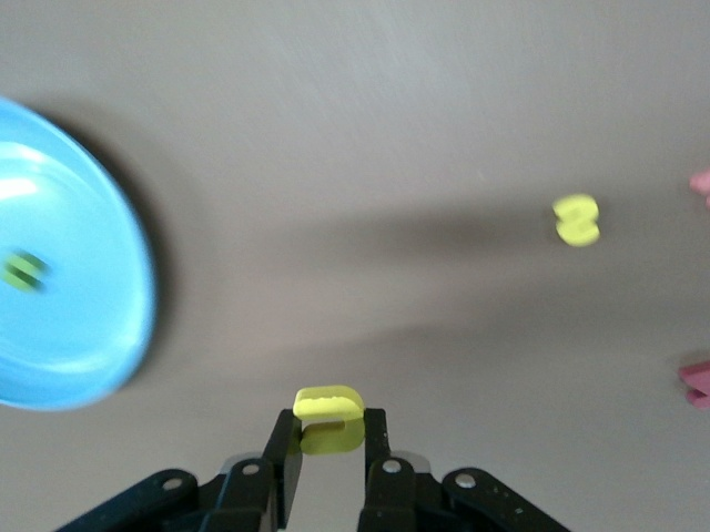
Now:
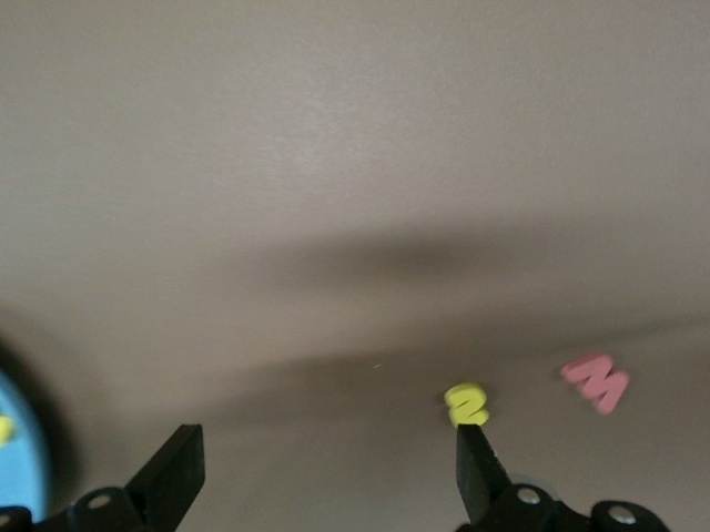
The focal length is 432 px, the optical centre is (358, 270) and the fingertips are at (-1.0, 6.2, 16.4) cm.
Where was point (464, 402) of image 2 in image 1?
[574, 215]
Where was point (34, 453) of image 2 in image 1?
[144, 263]
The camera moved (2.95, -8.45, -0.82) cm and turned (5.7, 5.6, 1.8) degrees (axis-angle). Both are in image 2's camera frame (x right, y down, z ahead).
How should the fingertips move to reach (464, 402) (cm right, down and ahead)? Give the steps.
In image 1: (574, 215)
Lens distortion: small
Corrected for the turn = (574, 215) rotated by (-5.7, -5.6, -1.8) degrees = (521, 254)
Disparity in y = 254 - 402 = -148 px
Pixels from centre = 254 - 270 = -16 px
Depth = (focal length * move down - pixels from centre * move ahead) / disparity = (432 * (-8.45) - (-16) * (-0.82)) / (-148) = (-3650.4 - 13.12) / (-148) = -3663.52 / (-148) = 24.8 cm
Right of the camera = (x - centre x) * depth / focal length = (464 - 358) * 24.8 / 432 = 6.1 cm
Down from the camera = (y - centre y) * depth / focal length = (402 - 270) * 24.8 / 432 = 7.6 cm
From the fingertips = (right, down, depth) - fingertips = (6.1, 7.6, 24.8) - (-1.0, 6.2, 16.4) = (7.1, 1.4, 8.4) cm
Between the fingers? no
